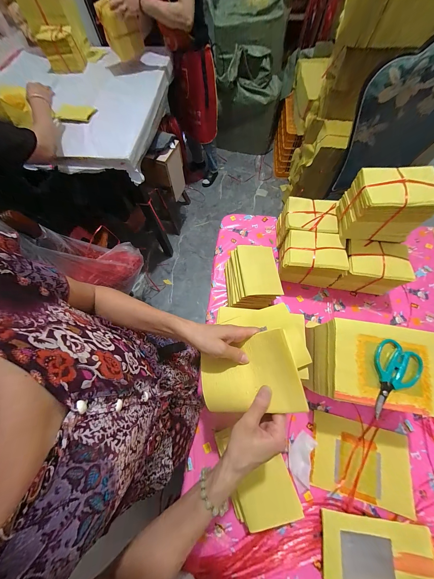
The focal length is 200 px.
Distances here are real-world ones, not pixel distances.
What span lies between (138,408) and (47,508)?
4.75 inches

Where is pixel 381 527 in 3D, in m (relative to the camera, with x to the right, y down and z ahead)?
(0.365, 0.526, 0.460)

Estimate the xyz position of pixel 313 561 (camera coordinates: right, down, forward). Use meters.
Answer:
(0.207, 0.584, 0.446)

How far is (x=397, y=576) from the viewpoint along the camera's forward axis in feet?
1.403

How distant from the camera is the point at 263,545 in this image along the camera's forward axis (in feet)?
1.480

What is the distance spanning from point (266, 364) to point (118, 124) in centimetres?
154.2

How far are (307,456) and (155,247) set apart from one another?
5.047 feet

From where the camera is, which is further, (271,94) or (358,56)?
(271,94)

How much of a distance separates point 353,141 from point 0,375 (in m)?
1.378

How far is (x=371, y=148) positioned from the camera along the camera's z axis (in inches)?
37.77

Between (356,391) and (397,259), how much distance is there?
38.7 cm

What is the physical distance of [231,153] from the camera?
6.205ft

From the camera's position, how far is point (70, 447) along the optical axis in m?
0.183

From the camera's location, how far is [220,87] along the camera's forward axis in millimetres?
1468

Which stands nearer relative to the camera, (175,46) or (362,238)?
(362,238)

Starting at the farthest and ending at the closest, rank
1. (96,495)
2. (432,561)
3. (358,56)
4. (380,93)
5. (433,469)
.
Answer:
(358,56)
(380,93)
(433,469)
(432,561)
(96,495)

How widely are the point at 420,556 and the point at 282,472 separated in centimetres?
33.2

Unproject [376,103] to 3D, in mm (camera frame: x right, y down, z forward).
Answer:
(665, -782, 821)

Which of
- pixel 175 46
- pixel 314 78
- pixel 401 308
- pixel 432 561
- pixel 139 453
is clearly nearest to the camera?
pixel 139 453

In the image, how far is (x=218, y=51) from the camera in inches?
54.79

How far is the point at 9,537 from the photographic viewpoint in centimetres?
13.8

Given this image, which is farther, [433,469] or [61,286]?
[433,469]

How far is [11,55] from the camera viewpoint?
120.3 cm
